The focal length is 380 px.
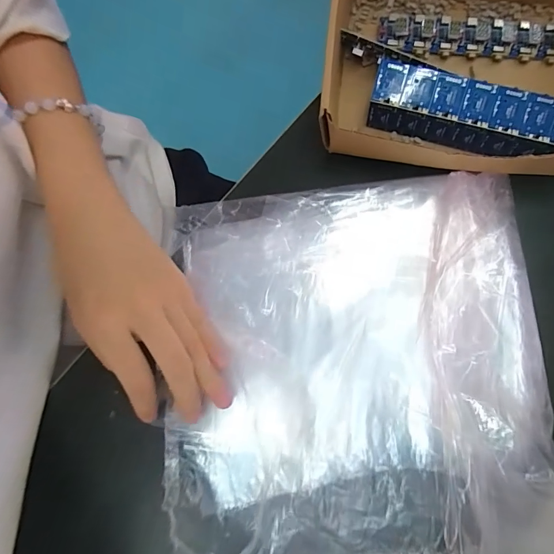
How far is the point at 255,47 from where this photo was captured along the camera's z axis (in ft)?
6.304

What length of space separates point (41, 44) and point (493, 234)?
36.5 centimetres

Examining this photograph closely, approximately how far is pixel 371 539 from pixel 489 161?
0.252m

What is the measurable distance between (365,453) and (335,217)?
163mm

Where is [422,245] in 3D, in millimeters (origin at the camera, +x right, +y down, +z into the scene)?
(107, -24, 259)

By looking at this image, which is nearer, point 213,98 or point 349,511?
point 349,511

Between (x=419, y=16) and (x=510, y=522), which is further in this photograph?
(x=419, y=16)

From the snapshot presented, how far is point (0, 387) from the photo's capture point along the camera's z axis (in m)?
0.272

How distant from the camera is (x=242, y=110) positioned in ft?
7.393

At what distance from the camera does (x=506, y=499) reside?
21.5 cm

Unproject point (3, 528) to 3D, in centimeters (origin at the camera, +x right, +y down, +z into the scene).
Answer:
(-15.3, 14.1, 25.2)

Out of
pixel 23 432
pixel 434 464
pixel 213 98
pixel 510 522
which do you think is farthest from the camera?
pixel 213 98

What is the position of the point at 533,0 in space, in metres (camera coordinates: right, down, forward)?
(0.216, -0.233, 0.271)

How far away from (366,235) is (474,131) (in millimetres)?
107

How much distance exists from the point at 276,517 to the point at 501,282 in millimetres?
211

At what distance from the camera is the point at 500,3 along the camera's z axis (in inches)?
10.85

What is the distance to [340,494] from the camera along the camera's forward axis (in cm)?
25.5

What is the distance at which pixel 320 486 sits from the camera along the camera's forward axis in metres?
0.258

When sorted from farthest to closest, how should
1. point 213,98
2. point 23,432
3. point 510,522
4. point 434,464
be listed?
1. point 213,98
2. point 23,432
3. point 434,464
4. point 510,522

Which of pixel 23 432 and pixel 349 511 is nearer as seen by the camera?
pixel 349 511

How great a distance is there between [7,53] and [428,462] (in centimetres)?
41.2

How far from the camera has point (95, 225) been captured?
251 millimetres

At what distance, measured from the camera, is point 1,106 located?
22.7 cm
